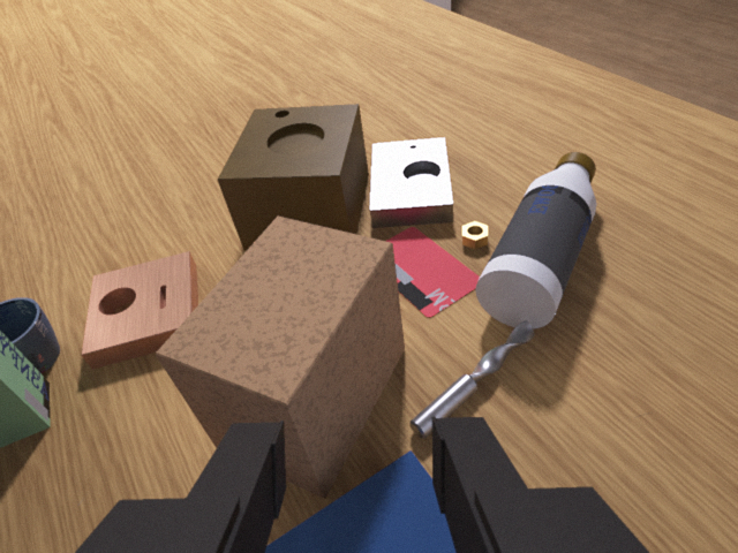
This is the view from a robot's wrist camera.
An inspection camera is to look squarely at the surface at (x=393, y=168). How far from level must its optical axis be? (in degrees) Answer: 90°
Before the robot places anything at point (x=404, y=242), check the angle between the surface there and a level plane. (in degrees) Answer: 0°
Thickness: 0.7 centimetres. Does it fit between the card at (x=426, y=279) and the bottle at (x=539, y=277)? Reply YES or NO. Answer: YES
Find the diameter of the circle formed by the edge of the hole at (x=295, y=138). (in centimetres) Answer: 4.7 centimetres
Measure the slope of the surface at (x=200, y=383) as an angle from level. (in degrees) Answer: 90°
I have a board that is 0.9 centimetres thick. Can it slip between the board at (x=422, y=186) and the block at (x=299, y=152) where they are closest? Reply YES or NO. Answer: NO
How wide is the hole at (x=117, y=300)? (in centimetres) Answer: 2.8 centimetres
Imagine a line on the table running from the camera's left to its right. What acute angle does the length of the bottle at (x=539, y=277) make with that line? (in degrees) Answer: 61°
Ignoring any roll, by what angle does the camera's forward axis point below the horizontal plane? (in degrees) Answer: 45°
